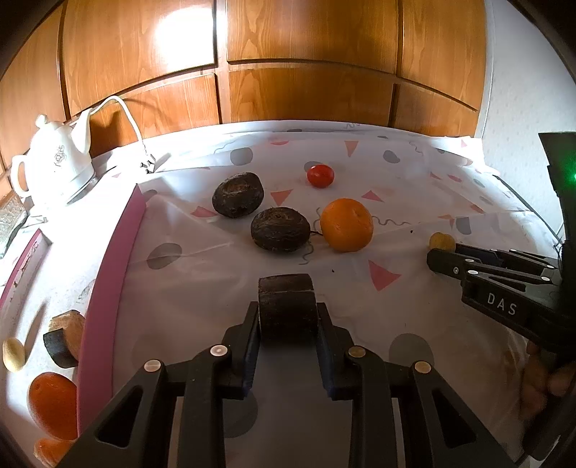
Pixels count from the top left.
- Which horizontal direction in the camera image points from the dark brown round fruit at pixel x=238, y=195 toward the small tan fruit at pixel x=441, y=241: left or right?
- Right
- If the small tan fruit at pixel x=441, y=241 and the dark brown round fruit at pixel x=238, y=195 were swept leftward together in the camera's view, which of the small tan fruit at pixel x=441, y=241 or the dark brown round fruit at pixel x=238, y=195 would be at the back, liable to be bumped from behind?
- The small tan fruit
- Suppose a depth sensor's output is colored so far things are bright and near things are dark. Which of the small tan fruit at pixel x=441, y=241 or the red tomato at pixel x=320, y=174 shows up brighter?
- The red tomato
